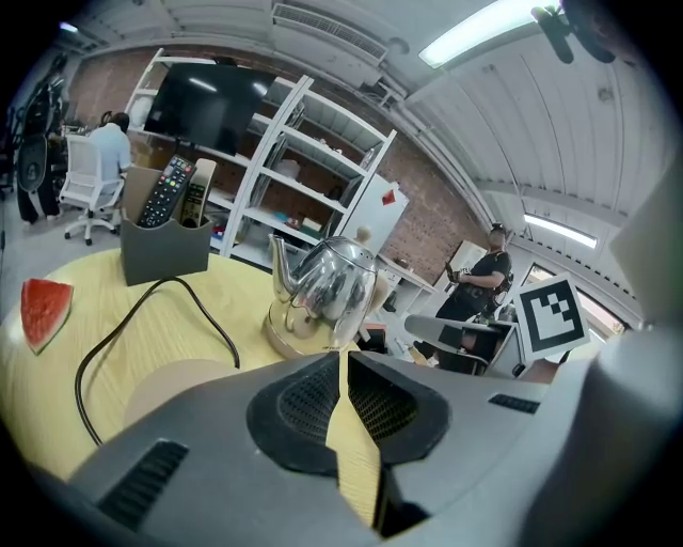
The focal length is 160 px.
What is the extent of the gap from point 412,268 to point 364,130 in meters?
2.28

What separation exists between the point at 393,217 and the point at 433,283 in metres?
2.21

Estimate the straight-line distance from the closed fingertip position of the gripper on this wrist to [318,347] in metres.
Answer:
0.12

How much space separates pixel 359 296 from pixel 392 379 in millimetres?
157

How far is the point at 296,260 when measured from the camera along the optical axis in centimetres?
159.2

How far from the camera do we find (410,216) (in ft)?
8.05

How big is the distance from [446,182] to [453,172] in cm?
35.6

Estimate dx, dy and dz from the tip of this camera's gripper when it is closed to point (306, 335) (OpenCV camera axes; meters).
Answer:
(-0.058, 0.032, 0.102)

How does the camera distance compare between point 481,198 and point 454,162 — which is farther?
point 481,198

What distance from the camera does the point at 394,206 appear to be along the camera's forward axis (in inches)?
66.91

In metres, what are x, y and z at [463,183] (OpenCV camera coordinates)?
(1.988, -1.500, 2.094)

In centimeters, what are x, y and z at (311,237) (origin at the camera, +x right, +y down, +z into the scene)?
(-32.7, -36.8, 160.0)

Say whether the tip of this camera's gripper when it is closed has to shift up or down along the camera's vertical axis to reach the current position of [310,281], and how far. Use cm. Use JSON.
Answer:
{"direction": "up", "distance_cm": 4.3}

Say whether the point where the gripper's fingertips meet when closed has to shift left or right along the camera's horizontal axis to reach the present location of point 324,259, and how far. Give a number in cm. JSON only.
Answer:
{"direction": "left", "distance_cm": 3.2}

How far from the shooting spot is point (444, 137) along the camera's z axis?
1.79m

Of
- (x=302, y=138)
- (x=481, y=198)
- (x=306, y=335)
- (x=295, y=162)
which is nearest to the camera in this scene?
(x=306, y=335)

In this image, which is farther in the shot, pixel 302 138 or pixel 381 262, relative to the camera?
pixel 381 262

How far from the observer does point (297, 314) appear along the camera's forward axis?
0.691 feet

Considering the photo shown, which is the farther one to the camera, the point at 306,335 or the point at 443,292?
the point at 443,292

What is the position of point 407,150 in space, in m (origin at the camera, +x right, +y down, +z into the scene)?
(0.959, -1.863, 1.983)

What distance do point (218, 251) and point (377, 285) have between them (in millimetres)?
1840

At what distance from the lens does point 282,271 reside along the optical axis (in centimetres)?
19.3

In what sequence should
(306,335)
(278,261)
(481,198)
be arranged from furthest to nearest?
(481,198) → (306,335) → (278,261)

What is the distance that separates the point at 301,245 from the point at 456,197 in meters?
2.92

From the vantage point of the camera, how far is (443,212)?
8.437 ft

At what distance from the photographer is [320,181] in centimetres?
191.2

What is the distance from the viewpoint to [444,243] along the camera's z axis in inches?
112.54
